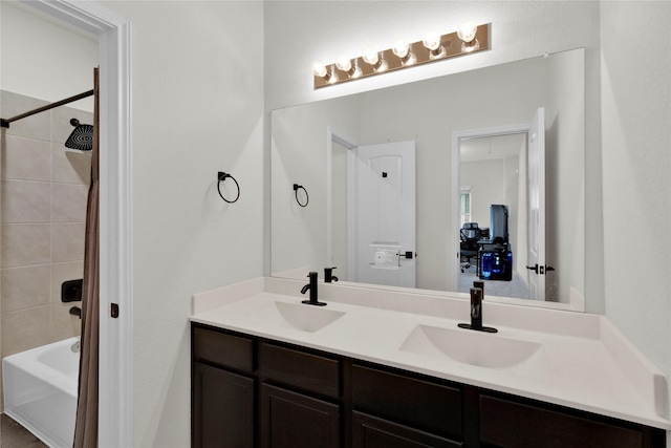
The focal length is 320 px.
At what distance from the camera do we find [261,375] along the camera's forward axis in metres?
1.39

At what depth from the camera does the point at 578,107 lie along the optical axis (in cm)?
129

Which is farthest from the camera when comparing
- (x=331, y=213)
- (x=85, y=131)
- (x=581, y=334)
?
(x=85, y=131)

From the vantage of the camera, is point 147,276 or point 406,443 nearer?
point 406,443

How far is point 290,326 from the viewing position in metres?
1.74

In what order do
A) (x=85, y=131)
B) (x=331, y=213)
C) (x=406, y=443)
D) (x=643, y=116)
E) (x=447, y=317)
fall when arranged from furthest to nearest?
1. (x=85, y=131)
2. (x=331, y=213)
3. (x=447, y=317)
4. (x=406, y=443)
5. (x=643, y=116)

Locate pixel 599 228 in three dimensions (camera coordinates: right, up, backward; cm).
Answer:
(103, -2, -125)

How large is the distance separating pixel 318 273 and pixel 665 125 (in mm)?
1555

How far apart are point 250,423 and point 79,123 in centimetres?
251

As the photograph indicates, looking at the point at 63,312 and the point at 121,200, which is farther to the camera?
the point at 63,312

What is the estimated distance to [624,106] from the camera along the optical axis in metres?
0.98

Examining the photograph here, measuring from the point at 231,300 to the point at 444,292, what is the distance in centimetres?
114

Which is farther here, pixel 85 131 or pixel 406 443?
pixel 85 131

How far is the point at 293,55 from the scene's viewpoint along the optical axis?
194 centimetres

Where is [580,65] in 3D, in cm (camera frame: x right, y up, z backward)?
(98, 63, -128)

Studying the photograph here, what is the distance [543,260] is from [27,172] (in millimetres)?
3203

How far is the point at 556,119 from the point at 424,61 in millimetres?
652

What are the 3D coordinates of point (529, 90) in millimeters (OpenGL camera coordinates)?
(860, 589, -1416)

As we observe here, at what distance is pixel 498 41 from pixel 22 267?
319cm

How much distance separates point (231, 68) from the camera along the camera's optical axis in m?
1.80

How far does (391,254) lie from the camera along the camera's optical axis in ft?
5.77

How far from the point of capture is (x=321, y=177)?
1960mm

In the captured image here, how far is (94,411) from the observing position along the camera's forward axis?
4.57ft
